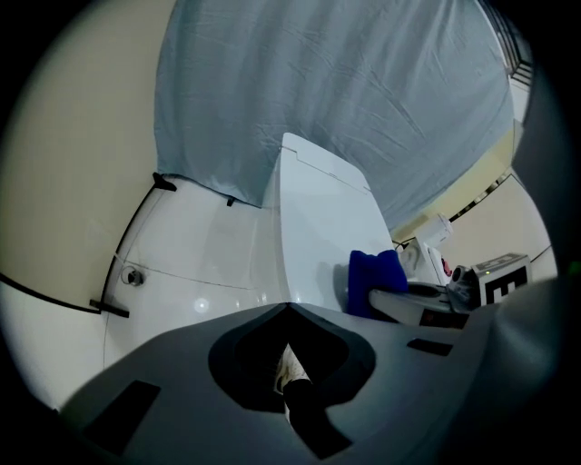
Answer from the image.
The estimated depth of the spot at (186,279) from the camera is 494 millimeters.
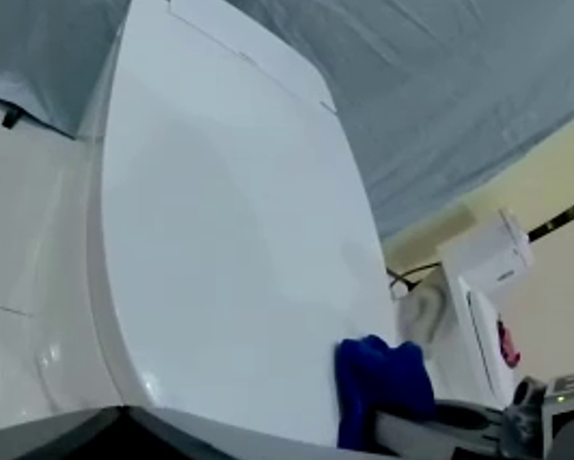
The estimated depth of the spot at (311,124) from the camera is 499 millimeters.
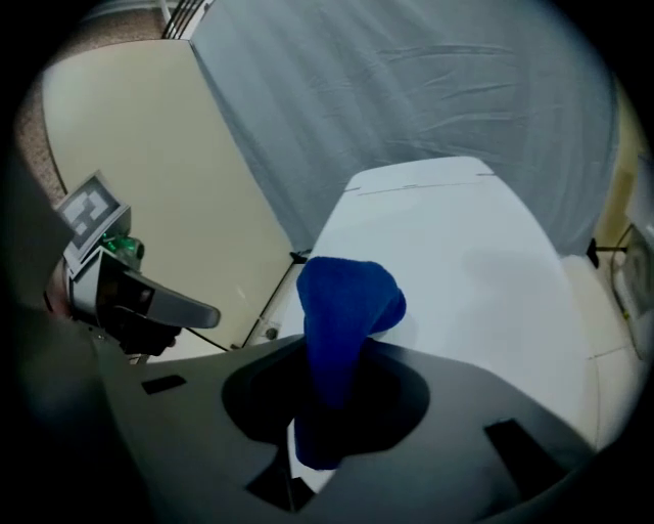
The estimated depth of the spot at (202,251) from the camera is 612 millimeters.
